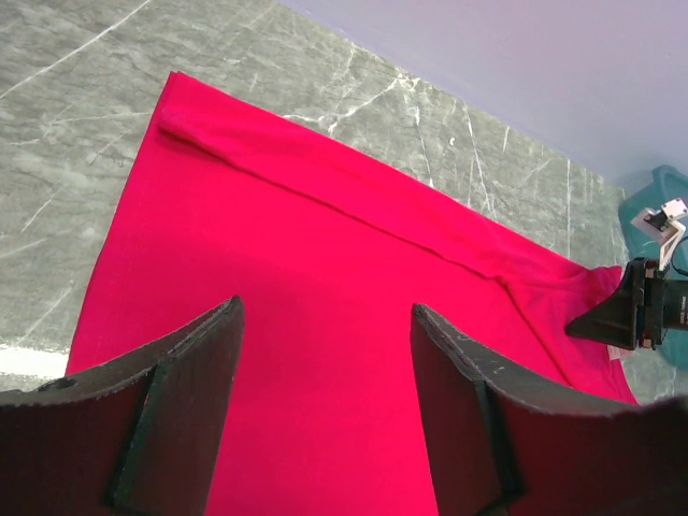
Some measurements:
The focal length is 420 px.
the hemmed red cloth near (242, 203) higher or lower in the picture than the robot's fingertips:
higher
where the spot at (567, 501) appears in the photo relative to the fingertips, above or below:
below
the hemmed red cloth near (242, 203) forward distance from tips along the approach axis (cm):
19.6
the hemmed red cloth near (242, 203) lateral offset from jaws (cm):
left: 8.6
